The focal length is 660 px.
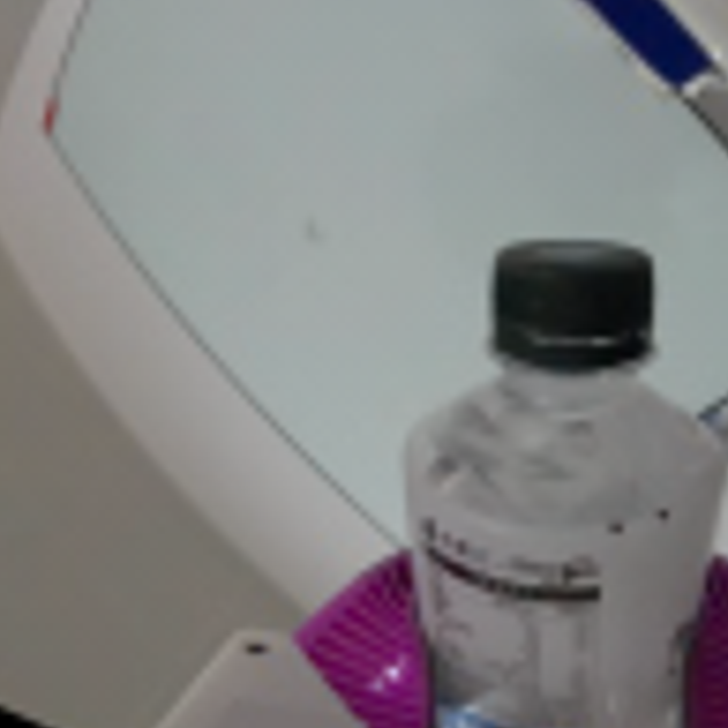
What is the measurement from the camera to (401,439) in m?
1.063

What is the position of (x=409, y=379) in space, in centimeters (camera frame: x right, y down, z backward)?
(6.6, 2.2, -98.9)

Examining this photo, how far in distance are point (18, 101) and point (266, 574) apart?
1.665 meters

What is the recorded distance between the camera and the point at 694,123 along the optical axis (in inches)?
23.83

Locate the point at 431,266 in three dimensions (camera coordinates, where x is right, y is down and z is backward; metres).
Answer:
(0.088, -0.130, -0.870)

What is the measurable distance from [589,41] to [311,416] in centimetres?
76.7

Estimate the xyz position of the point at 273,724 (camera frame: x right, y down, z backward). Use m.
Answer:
(-0.017, 0.054, -0.087)

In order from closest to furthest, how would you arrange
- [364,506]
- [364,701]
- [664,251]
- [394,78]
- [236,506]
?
[364,701] → [664,251] → [394,78] → [364,506] → [236,506]

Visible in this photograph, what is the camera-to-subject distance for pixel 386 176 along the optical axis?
2.746 ft

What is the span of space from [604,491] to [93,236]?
1.893 metres

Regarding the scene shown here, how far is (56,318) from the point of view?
6.551 ft

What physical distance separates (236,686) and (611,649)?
61mm

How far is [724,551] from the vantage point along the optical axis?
4.257ft

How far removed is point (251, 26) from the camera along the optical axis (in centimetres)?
84.0

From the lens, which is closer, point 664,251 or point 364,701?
point 364,701

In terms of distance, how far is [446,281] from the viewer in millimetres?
868

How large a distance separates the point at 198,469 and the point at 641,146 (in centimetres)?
161.8

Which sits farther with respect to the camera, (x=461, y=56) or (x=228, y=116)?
(x=228, y=116)

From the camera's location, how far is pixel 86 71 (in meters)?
1.087

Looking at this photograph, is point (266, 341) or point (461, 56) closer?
point (461, 56)

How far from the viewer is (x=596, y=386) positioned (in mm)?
99

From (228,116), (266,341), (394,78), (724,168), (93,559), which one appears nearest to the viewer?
(724,168)

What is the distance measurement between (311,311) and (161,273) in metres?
0.366
